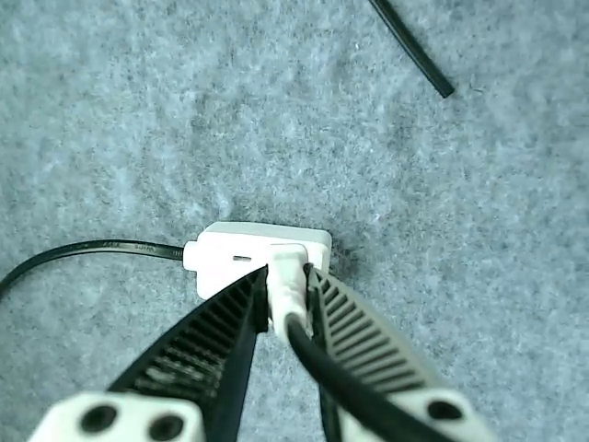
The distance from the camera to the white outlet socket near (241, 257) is 15cm.
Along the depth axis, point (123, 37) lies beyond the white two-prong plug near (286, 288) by 3cm.
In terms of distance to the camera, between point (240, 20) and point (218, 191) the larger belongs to point (218, 191).
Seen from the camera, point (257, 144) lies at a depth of 15cm.
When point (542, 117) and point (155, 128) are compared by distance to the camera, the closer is point (542, 117).
